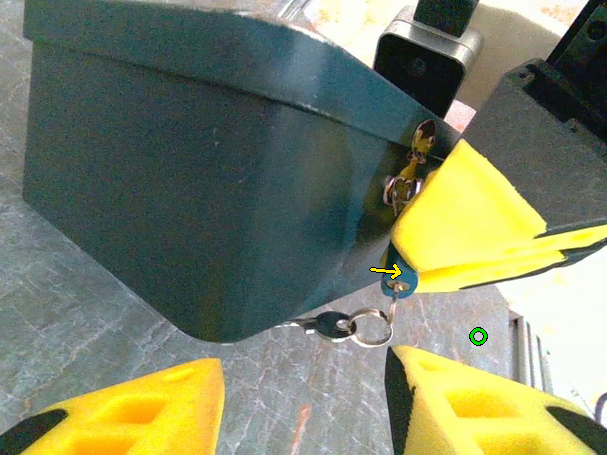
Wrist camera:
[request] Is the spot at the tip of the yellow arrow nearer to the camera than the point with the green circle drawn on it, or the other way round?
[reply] The spot at the tip of the yellow arrow.
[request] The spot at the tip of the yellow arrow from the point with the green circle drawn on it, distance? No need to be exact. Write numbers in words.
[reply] Forty centimetres.
